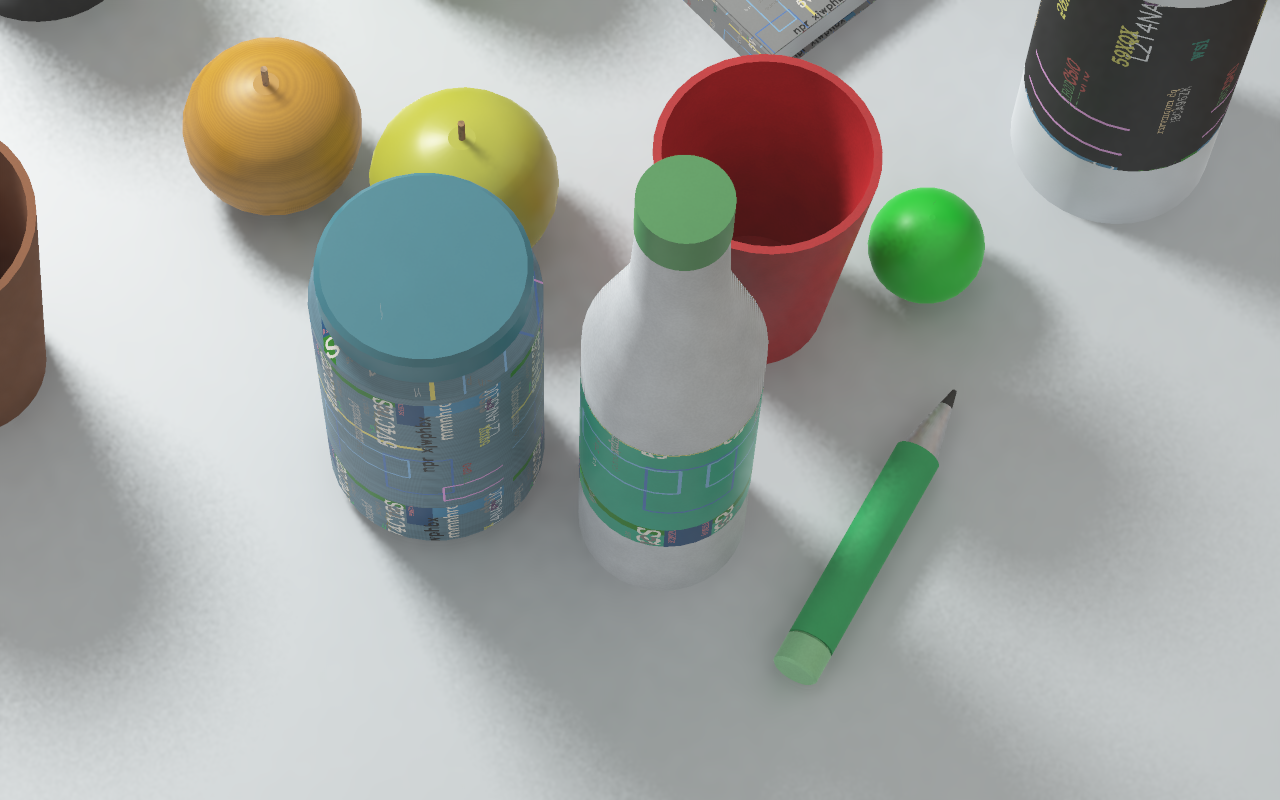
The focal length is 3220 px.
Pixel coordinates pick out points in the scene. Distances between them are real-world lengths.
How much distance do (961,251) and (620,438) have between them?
0.610 ft

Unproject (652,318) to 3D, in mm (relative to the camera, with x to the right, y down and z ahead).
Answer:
(4, -25, 988)

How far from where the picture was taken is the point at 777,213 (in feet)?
3.891

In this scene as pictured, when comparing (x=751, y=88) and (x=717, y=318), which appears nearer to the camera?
(x=717, y=318)

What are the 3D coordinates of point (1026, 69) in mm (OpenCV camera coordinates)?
(142, -122, 1185)

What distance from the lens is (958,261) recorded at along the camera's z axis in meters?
1.163

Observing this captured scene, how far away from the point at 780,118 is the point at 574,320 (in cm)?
11.4

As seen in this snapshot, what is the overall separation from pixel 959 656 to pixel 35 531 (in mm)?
331

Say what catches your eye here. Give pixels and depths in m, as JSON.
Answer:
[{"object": "jar", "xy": [430, 355], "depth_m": 1.024}, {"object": "bottle", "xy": [671, 388], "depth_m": 1.007}]

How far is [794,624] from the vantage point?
3.692ft

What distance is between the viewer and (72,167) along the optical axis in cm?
121.1

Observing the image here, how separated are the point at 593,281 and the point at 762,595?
0.139 metres

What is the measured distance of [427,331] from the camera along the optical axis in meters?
1.027

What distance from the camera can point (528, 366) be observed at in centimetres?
106.2

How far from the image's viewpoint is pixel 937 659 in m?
1.134

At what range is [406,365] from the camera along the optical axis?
102.4cm

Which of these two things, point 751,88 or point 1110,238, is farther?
point 1110,238

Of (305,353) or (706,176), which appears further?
(305,353)
